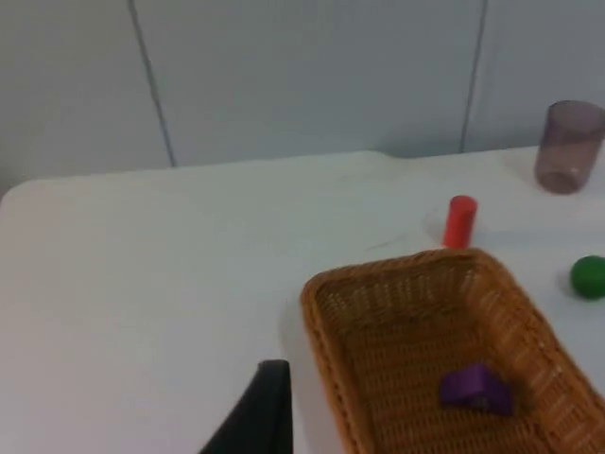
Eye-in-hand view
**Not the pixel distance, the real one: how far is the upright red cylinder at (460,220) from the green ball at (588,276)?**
That's roughly 137 mm.

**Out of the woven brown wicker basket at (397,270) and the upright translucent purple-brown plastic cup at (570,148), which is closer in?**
I'd say the woven brown wicker basket.

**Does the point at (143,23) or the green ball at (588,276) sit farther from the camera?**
The point at (143,23), I'd say.

